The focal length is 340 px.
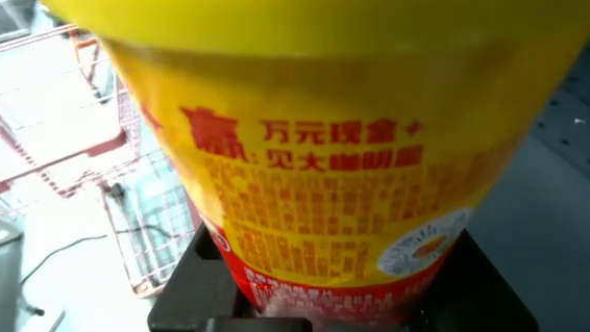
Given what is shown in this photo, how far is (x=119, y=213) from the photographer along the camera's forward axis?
4.244ft

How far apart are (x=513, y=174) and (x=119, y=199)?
4.383 feet

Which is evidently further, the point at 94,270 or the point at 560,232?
the point at 94,270

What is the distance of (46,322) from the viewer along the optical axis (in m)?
1.090

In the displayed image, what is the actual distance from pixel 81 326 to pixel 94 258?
0.229 metres

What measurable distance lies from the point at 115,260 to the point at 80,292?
0.140 m

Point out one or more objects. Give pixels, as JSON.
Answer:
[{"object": "gripped can", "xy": [325, 139]}, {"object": "red wire cart", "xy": [98, 149]}]

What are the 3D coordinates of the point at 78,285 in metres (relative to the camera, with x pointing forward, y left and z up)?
(1.161, 0.734, -0.408)

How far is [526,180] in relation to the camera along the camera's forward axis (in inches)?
10.87

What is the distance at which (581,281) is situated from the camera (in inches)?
8.86

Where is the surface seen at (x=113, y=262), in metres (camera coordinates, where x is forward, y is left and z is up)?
(1.188, 0.631, -0.337)

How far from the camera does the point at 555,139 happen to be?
28.7 centimetres

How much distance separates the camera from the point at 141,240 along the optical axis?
1.227 m

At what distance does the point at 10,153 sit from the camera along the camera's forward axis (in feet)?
2.727

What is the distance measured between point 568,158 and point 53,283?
57.27 inches

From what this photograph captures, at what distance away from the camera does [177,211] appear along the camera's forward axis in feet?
4.205

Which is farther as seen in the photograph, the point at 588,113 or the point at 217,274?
the point at 588,113

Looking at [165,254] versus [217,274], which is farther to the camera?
[165,254]
